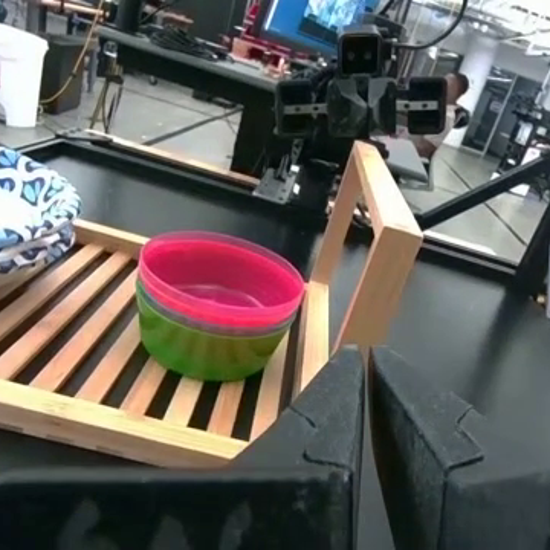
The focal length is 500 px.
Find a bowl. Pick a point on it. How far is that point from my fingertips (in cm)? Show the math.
Where the fingertips would meet: pixel (366, 366), depth ≈ 11.0 cm
Bowl: pixel (216, 358), depth ≈ 32.1 cm
Ahead = object depth - fingertip depth = 32.1 - 11.0 = 21.1 cm
Right of the fingertips ≈ -7.8 cm
Down from the fingertips ≈ 3.1 cm
Straight-line distance = sqrt(ahead^2 + right^2 + down^2) = sqrt(21.1^2 + (-7.8)^2 + 3.1^2) = 22.7 cm
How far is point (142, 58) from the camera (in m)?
1.101
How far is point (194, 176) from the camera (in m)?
0.752
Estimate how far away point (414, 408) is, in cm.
7.4
